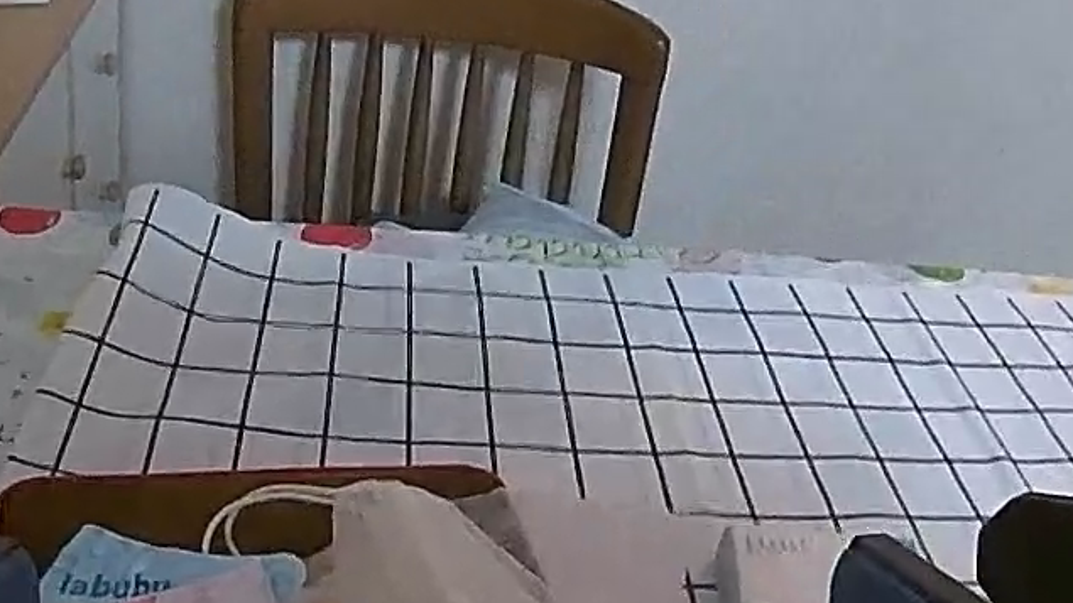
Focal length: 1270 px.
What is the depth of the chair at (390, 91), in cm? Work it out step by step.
True size: about 44.8 cm
Edges: (222, 85), (659, 103)
Size in the image = sqrt((659 - 222)^2 + (103 - 85)^2) = 437 px
Depth = focal length * true size / size in the image = 1270 * 44.8 / 437 = 130.2 cm
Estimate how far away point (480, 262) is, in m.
0.74
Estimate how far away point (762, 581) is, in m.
0.46
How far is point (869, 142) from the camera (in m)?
1.46
